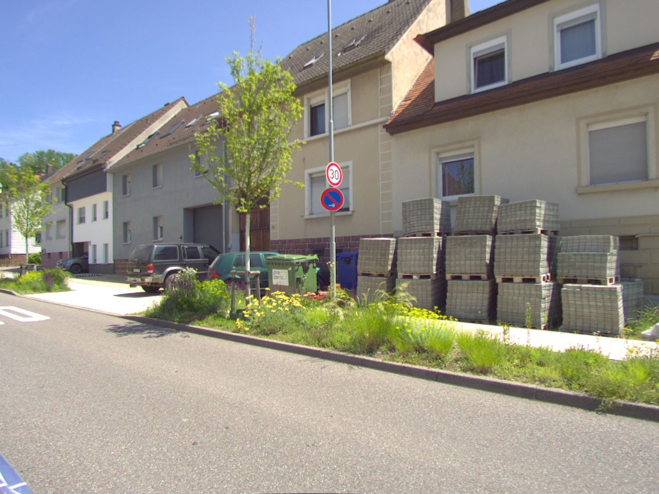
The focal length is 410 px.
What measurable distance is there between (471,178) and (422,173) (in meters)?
1.39

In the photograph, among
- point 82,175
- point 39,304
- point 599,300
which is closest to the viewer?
point 599,300

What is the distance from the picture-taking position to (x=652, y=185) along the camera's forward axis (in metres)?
9.04

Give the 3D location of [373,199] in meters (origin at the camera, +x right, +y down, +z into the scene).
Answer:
(1.41, -1.52, 13.43)

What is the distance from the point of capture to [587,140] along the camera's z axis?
9.86 meters

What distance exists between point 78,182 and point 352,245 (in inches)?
938

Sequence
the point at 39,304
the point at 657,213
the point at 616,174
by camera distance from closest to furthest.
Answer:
the point at 657,213
the point at 616,174
the point at 39,304

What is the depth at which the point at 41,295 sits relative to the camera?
15.3 meters

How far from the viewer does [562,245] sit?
8.67 meters

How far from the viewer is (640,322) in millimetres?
7484

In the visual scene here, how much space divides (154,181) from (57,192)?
16.1 metres

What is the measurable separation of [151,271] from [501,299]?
10.6m

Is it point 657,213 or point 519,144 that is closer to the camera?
point 657,213

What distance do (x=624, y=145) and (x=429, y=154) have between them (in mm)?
4575

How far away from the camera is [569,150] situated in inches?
394

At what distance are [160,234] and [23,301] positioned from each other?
9318mm

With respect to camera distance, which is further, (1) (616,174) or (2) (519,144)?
(2) (519,144)

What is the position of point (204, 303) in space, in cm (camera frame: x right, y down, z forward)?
(-259, 114, 837)

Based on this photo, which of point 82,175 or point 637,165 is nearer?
point 637,165

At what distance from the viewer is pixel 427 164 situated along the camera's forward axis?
12.2 metres

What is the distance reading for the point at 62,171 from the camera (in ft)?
118

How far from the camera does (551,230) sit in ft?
28.2

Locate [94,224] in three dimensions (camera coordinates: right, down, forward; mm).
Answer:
(-16072, -1523, 27406)
